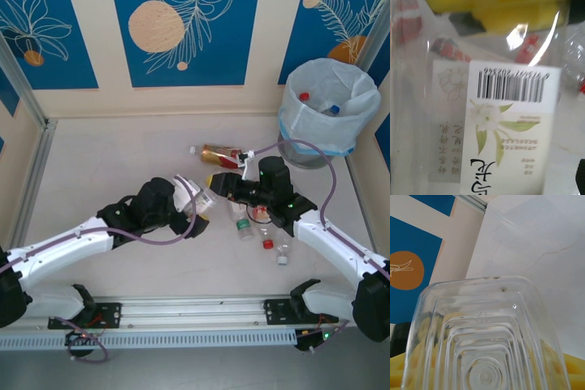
<question>What's the camera depth reading for pixel 562,95? Use millimetres. Answer in a sentence.</question>
<answer>Pixel 562,95 has a depth from the camera of 333 millimetres.</answer>
<question>Check which of pixel 572,52 and pixel 572,106 is farther from the camera. Answer in a sentence.</question>
<answer>Between pixel 572,52 and pixel 572,106, the more distant from the lens is pixel 572,52.</answer>
<question>please estimate depth for pixel 551,192
Use millimetres. Answer in a sentence.</question>
<answer>Relative to the camera, pixel 551,192 sits at a depth of 264 millimetres.</answer>
<question>Can you estimate how far pixel 551,141 is from pixel 572,106? Use millimetres. Answer in a sentence.</question>
<answer>Between pixel 572,106 and pixel 551,141, the distance is 71 millimetres.</answer>
<question>Let me check the distance from pixel 562,95 to pixel 551,192. Use millimetres. Answer in a sentence.</question>
<answer>The actual distance between pixel 562,95 and pixel 551,192 is close to 150 millimetres.</answer>
<question>What's the distance to pixel 552,135 from the camera position? Use millimetres. Answer in a sentence.</question>
<answer>The depth at pixel 552,135 is 301 millimetres.</answer>
<question>Tell me the distance between the camera and pixel 395,105. Use millimetres. Answer in a sentence.</question>
<answer>Pixel 395,105 is at a depth of 300 millimetres.</answer>
<question>Distance of pixel 551,141 from the lens? Use millimetres. Answer in a sentence.</question>
<answer>Pixel 551,141 appears at a camera distance of 297 millimetres.</answer>
